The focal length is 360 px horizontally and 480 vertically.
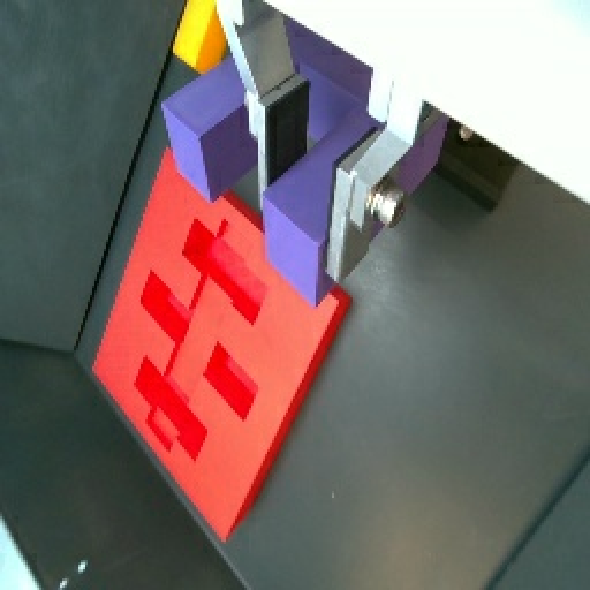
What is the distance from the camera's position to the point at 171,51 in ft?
1.492

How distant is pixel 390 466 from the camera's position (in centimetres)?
36.0

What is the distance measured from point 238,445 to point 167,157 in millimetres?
244

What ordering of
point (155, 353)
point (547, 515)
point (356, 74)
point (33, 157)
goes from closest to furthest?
1. point (356, 74)
2. point (547, 515)
3. point (155, 353)
4. point (33, 157)

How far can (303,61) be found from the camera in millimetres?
200

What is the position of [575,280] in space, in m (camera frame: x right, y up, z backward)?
(0.238, 0.011, -0.296)

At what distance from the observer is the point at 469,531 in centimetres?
33.3

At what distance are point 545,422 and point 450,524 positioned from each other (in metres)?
0.109

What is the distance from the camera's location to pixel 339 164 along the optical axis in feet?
0.384

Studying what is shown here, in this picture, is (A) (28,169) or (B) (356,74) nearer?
(B) (356,74)

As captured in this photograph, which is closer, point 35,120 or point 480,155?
point 480,155

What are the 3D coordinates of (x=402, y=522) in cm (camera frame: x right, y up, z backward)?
(11.4, -16.8, -35.7)

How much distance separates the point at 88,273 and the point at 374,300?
395mm

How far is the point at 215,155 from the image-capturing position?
0.183 m

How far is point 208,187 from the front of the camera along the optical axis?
189mm

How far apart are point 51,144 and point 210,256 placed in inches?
8.82

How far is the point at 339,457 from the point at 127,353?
0.260 m

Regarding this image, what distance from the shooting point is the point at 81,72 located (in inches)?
16.68

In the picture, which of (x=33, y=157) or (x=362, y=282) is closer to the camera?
(x=362, y=282)

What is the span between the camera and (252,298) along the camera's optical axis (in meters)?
0.409

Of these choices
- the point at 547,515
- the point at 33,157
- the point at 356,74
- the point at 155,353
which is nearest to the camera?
the point at 356,74

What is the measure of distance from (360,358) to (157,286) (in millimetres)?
253

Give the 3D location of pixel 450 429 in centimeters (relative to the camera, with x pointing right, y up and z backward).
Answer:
(15.3, -9.3, -33.7)
